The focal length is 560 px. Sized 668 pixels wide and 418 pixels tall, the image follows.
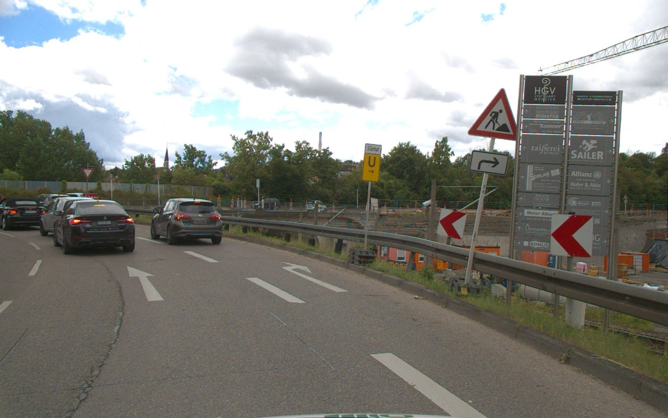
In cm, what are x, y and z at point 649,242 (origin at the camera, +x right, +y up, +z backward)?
(4369, -502, -7917)

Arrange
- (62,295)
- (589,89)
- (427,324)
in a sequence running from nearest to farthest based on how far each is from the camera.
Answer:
1. (427,324)
2. (589,89)
3. (62,295)

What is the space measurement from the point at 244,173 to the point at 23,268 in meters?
66.8

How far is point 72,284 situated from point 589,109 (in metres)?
9.33

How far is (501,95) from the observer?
8.61 m

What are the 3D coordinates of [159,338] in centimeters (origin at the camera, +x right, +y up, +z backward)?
(-205, -144, -639)

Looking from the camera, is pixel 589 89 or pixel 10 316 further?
pixel 589 89

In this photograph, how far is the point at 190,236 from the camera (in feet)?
59.8

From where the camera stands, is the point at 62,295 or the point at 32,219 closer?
the point at 62,295

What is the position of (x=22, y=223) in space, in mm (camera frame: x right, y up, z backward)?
(-13842, -743, -24562)

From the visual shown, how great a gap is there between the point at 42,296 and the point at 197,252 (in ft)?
25.1

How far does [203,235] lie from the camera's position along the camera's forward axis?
1837 centimetres

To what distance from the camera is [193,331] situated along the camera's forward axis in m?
6.69

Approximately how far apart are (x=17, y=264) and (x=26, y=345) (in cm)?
830

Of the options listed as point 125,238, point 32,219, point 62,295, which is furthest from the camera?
point 32,219

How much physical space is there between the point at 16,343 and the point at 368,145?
8.55 meters

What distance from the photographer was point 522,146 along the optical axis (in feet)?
27.9

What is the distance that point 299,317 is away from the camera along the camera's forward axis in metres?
7.65

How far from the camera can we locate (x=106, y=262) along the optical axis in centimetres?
1396

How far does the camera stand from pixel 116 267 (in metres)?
12.9

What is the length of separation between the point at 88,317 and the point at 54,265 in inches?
262

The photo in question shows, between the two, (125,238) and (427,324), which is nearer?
(427,324)

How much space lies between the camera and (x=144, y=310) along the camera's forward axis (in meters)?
7.80
